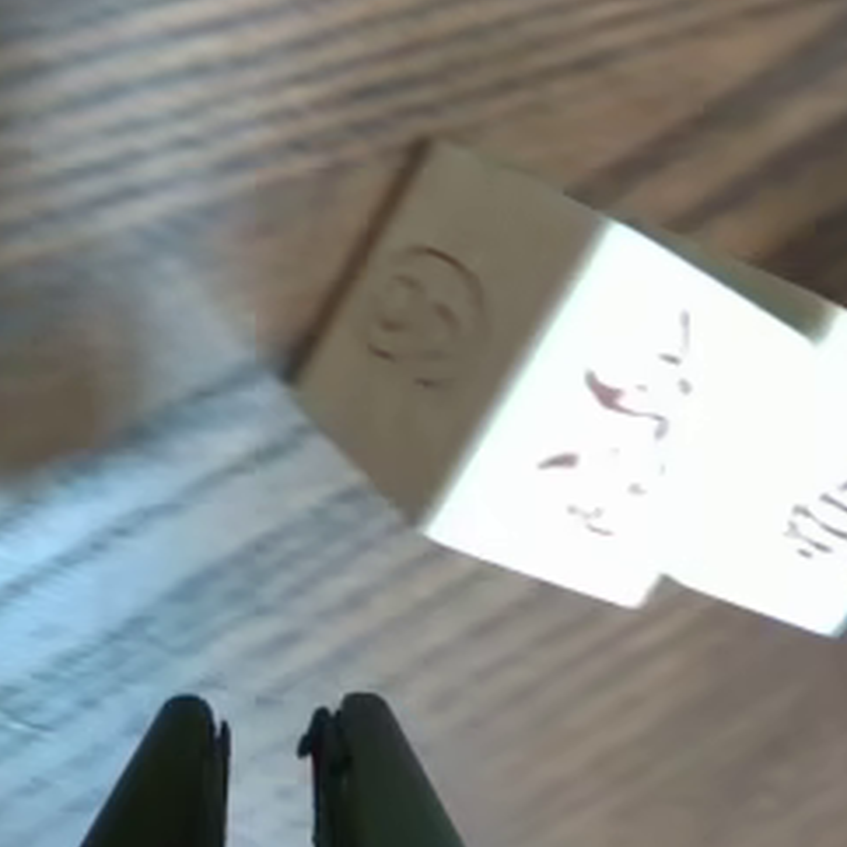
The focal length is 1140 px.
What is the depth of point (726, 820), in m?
0.190
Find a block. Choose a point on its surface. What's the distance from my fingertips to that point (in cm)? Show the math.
Where the fingertips would meet: pixel (248, 755), depth ≈ 9.5 cm
Block: pixel (631, 421), depth ≈ 9.6 cm
Forward = object depth − fingertip depth = 9.6 − 9.5 = 0.1 cm
Right of the fingertips ≈ 3.3 cm
Down from the fingertips ≈ -2.8 cm
Distance = √(forward² + right² + down²) = √(0.1² + 3.3² + (-2.8)²) = 4.3 cm
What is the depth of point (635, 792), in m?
0.176
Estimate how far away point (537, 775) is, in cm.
16.4
